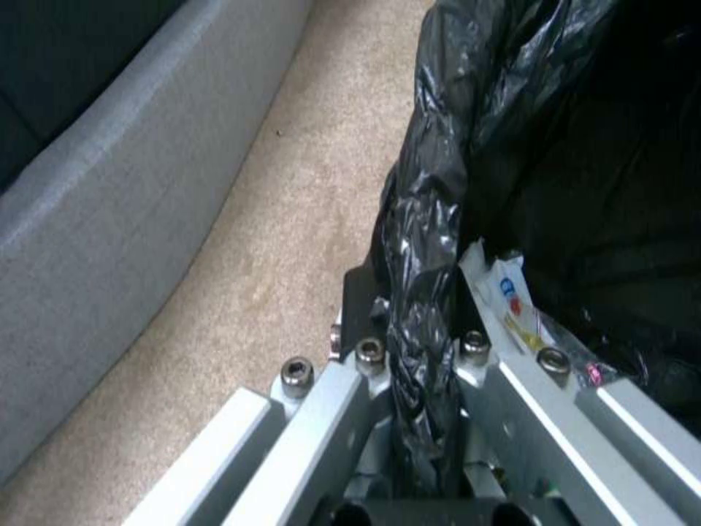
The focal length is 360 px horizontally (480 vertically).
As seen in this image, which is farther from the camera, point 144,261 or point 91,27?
point 144,261

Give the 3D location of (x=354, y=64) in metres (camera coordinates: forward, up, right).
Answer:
(0.648, 0.279, 0.008)

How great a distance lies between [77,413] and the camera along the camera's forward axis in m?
0.400

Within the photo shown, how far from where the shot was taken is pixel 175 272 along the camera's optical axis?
17.84 inches

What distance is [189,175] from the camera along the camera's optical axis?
43.6 centimetres

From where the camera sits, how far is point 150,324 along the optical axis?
0.444m

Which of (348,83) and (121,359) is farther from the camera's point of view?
(348,83)

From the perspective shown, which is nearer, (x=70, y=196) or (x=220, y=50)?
(x=70, y=196)

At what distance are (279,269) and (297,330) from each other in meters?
0.075

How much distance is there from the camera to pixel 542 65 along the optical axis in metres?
0.113

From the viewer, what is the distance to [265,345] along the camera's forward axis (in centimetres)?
41.6

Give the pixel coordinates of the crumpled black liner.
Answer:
(431, 219)

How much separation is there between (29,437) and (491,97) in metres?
0.490

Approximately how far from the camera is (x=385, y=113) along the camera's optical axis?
57.7 centimetres

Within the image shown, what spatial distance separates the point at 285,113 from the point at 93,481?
18.21 inches

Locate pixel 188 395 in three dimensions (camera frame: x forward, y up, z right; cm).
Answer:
(39.8, -10.8, -18.2)

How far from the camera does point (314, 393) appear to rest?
0.272 ft

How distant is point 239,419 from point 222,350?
0.369 m
